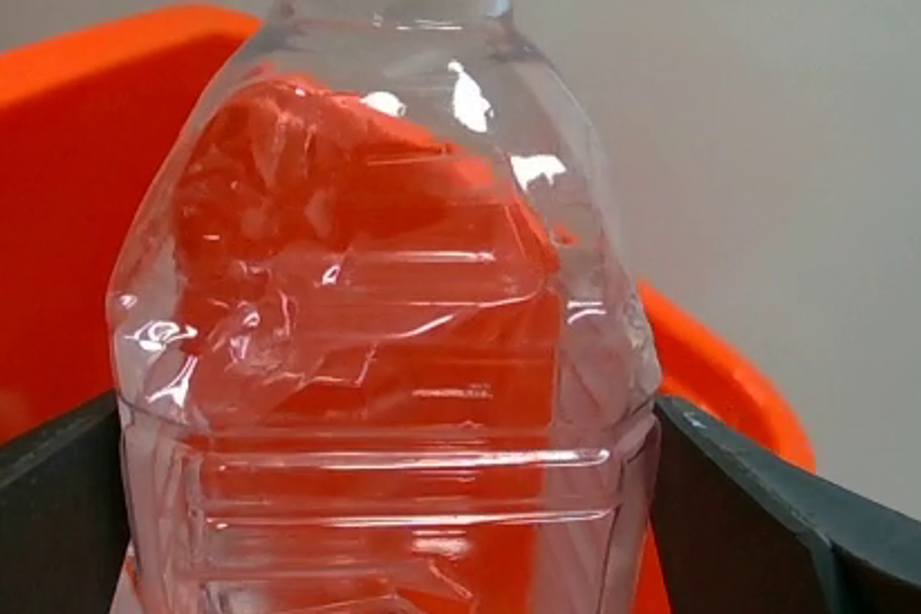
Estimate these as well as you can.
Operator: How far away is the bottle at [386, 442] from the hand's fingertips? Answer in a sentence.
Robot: It's 23 millimeters.
